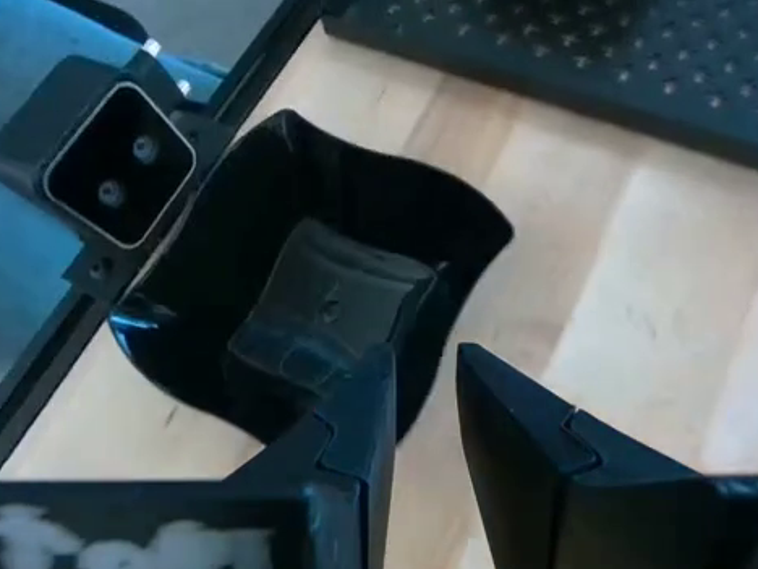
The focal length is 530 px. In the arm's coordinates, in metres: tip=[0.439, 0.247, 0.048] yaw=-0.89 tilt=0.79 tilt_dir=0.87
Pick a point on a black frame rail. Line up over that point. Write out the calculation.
Black frame rail: pixel (34, 397)
Where the gripper would land: (456, 413)
Offset right in the image ~ -0.139 m
Offset up in the image ~ 0.007 m
Image right, in the arm's axes = (cos(yaw), sin(yaw)) = (cos(-0.89), sin(-0.89)) = (0.629, -0.777)
Image up, in the arm's axes = (-sin(yaw), cos(yaw)) = (0.777, 0.629)
Move = offset right * image right + offset up * image up = -0.139 * (0.629, -0.777) + 0.007 * (0.777, 0.629) = (-0.082, 0.112) m
New position = tip + move = (0.439, 0.247) + (-0.082, 0.112) = (0.357, 0.359) m
Distance to move = sqrt((-0.082)**2 + 0.112**2) = 0.139 m
Lined up before moving (within 0.02 m)? 0.139 >= 0.02, so no
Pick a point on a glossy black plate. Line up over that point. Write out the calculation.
Glossy black plate: pixel (318, 260)
Where the gripper would land: (456, 413)
Offset right in the image ~ -0.043 m
Offset up in the image ~ 0.050 m
Image right, in the arm's axes = (cos(yaw), sin(yaw)) = (cos(-0.89), sin(-0.89)) = (0.629, -0.777)
Image up, in the arm's axes = (-sin(yaw), cos(yaw)) = (0.777, 0.629)
Move = offset right * image right + offset up * image up = -0.043 * (0.629, -0.777) + 0.050 * (0.777, 0.629) = (0.012, 0.065) m
New position = tip + move = (0.439, 0.247) + (0.012, 0.065) = (0.451, 0.312) m
Distance to move = sqrt(0.012**2 + 0.065**2) = 0.066 m
Lined up before moving (within 0.02 m)? 0.066 >= 0.02, so no
